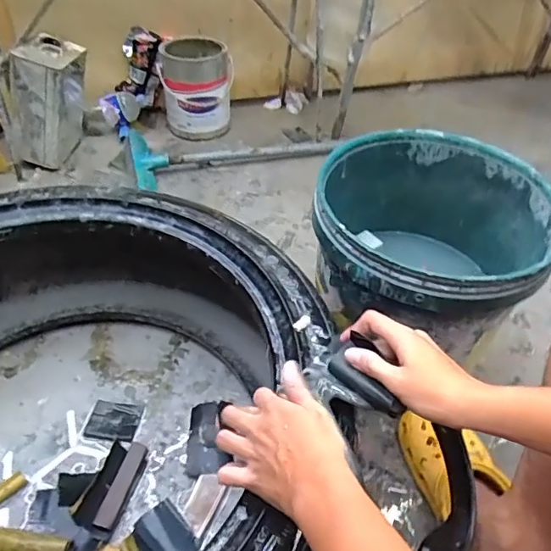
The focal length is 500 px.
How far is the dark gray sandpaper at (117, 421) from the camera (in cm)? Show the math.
Edge pixels: (87, 418), (139, 424)
True size: about 7.6 cm
Size in pixels = sqrt((139 - 87)^2 + (424 - 418)^2) = 52 px
Distance = focal length * true size / size in pixels = 500 * 7.6 / 52 = 73.1 cm
